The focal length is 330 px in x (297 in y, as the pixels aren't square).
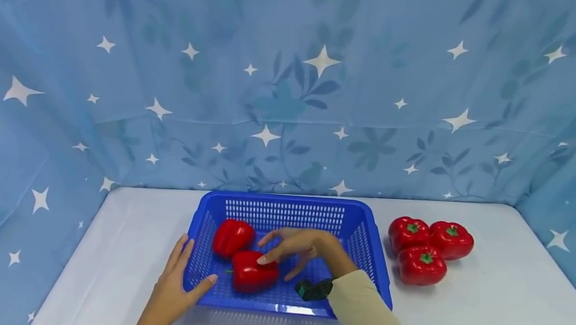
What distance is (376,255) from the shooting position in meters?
0.582

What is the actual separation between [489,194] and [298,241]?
0.521 m

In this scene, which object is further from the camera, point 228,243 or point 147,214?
point 147,214

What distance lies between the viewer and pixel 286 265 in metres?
0.653

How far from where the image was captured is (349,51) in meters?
0.577

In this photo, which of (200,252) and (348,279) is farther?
(200,252)

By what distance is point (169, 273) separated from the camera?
0.510 m

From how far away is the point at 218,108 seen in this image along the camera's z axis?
0.654 m

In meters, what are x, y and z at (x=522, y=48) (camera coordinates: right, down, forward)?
(0.372, -0.203, 0.584)

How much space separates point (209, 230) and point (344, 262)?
295 mm

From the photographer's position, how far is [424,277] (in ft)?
1.984

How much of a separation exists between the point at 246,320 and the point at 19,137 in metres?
0.510

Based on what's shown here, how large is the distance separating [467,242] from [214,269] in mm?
486

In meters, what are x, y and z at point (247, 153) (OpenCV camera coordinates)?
(-0.094, -0.022, 0.756)

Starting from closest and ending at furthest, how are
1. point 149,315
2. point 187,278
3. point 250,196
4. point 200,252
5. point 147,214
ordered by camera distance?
1. point 149,315
2. point 187,278
3. point 200,252
4. point 250,196
5. point 147,214

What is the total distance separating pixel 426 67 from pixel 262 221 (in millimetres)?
435

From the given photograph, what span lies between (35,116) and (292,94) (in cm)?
45.2

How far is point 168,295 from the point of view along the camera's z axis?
472 mm

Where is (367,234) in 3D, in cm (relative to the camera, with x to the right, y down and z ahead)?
(14.8, 15.0, 63.3)

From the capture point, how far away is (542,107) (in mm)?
649

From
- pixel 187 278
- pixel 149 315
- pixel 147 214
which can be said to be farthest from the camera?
pixel 147 214

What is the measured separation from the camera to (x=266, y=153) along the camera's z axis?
750mm

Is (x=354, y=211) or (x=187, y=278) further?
(x=354, y=211)
